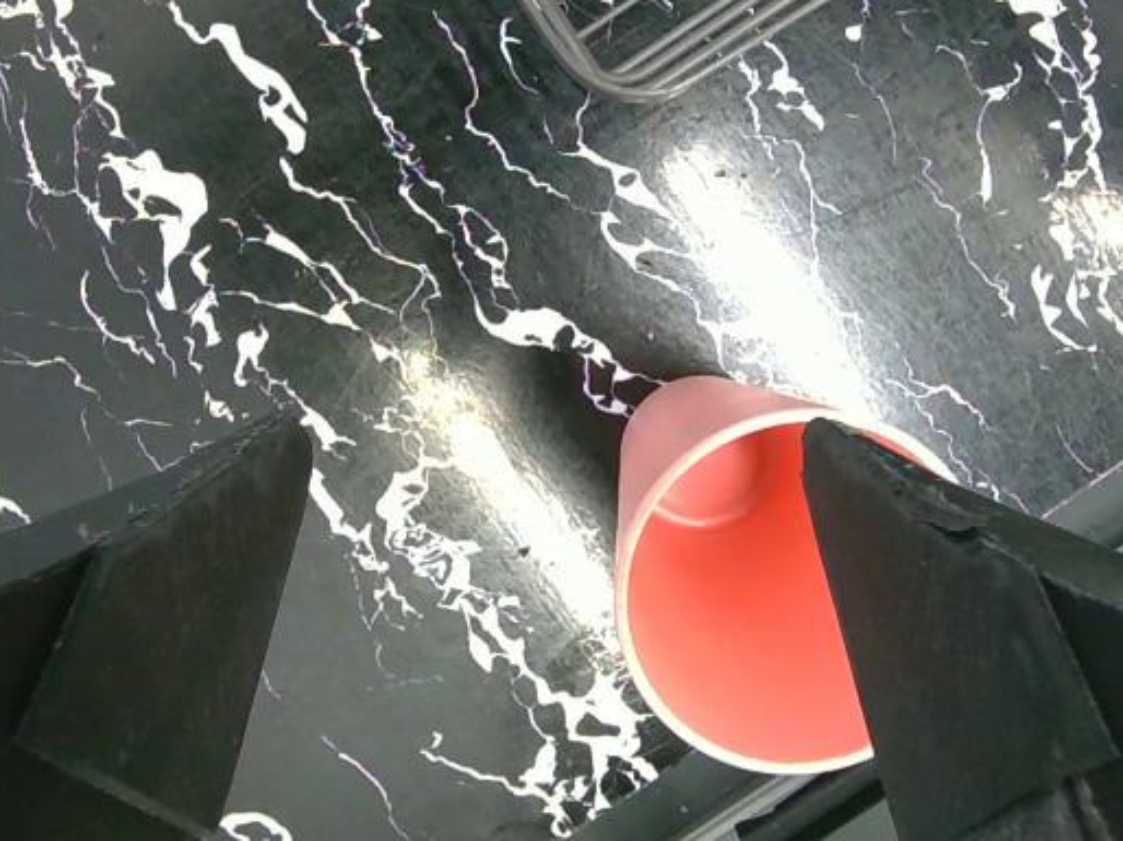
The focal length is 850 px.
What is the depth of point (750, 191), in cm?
31.0
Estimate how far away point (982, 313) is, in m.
0.318
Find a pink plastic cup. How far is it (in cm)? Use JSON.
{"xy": [724, 601], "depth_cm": 27.0}
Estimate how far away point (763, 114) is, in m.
0.307
